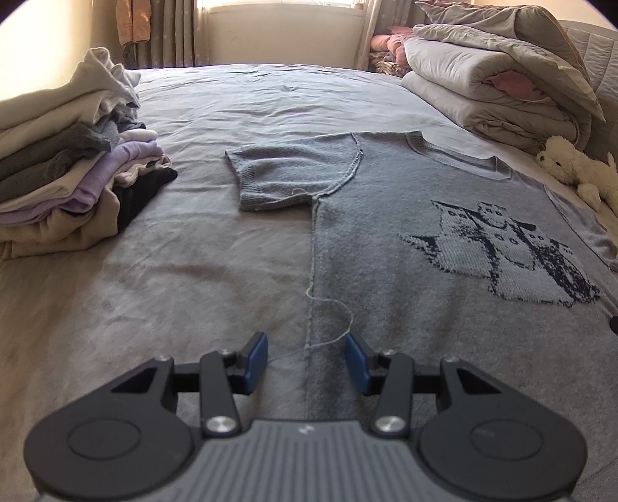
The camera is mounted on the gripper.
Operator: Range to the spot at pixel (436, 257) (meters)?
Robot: 0.222 meters
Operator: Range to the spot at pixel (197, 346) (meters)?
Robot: 0.156 meters
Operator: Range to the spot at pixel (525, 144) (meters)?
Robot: 0.555 meters
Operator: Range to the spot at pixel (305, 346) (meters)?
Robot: 0.163 meters
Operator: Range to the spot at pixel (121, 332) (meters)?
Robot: 0.155 meters
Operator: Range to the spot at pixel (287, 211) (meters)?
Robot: 0.254 meters
